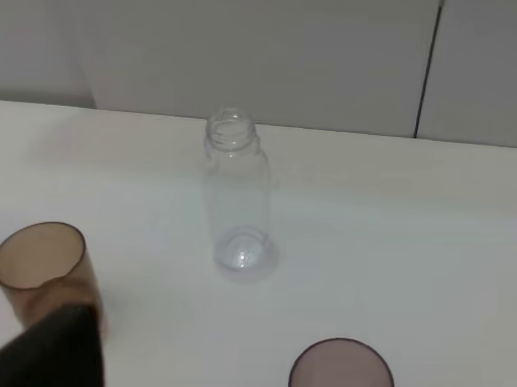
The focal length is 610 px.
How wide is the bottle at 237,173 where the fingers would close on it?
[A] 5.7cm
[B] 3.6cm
A
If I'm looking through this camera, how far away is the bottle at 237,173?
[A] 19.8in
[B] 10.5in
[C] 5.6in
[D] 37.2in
A
